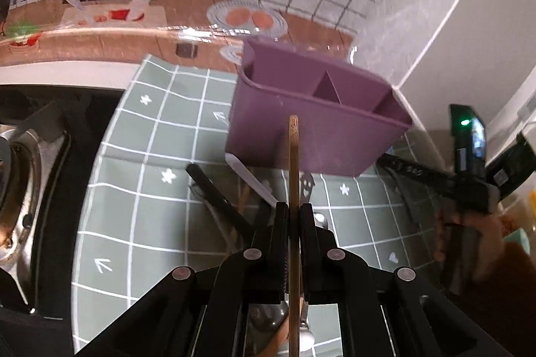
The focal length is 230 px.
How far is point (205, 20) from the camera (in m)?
0.267
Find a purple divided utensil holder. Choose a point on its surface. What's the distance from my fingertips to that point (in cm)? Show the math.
Where the fingertips would meet: at (291, 207), depth ≈ 13.1 cm
Purple divided utensil holder: at (321, 116), depth ≈ 19.4 cm
Forward = object depth − fingertip depth = 19.4 − 13.1 = 6.3 cm
Right of the fingertips ≈ 2.5 cm
Down from the fingertips ≈ -6.2 cm
Straight-line distance = √(forward² + right² + down²) = √(6.3² + 2.5² + (-6.2)²) = 9.2 cm
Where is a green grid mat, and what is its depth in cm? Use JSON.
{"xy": [150, 179], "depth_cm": 18.3}
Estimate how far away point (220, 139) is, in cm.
24.9
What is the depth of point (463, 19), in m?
0.263
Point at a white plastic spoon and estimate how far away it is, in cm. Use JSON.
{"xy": [250, 179], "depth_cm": 22.9}
